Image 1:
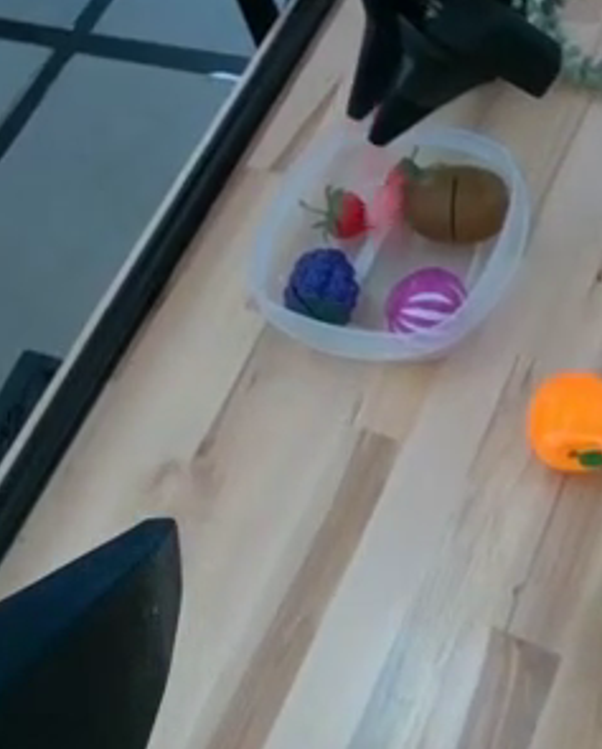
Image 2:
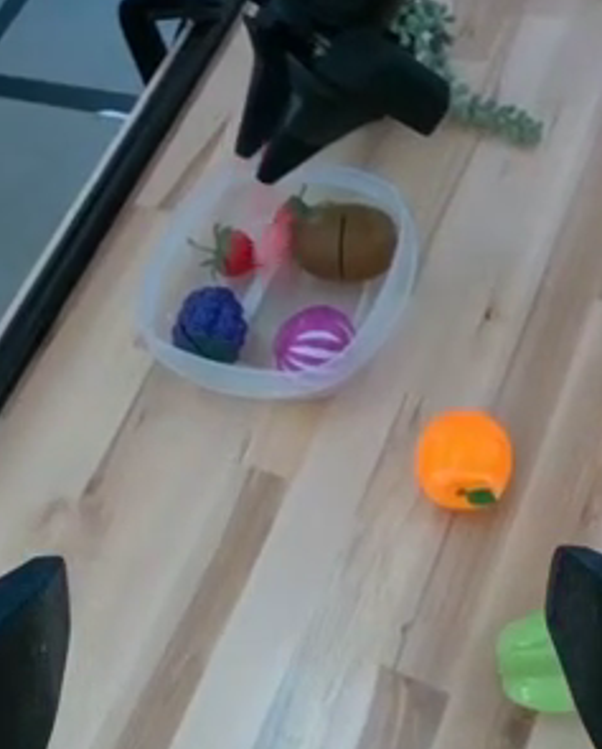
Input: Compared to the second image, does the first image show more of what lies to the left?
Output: yes
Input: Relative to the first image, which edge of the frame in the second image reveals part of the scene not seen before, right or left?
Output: right
